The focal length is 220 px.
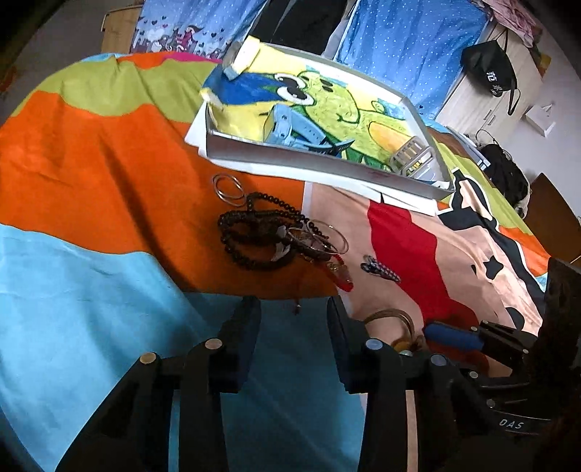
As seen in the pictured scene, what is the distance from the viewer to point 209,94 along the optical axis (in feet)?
0.516

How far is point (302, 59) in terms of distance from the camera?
0.929 ft

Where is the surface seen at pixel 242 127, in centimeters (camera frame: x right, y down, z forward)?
(-5.3, -12.6, 21.2)

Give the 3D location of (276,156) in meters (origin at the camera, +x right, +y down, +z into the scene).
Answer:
(-0.014, -0.081, 0.193)

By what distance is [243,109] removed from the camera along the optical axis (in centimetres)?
22.3

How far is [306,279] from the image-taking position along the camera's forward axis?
14.7 centimetres

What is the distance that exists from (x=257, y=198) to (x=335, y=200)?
3.41 inches

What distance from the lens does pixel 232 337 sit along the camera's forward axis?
79mm

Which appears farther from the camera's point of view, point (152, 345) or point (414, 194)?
point (414, 194)

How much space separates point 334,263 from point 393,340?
0.257ft

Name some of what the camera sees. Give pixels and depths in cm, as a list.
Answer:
- blue strap (290, 125): 18.2 cm

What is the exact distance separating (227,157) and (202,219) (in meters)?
0.081

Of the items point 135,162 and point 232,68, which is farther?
point 232,68

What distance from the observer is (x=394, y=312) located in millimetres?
152

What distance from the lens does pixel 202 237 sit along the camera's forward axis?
0.421ft

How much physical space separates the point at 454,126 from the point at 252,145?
147.2 centimetres

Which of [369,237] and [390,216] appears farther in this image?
[390,216]

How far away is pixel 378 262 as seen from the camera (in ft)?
0.726
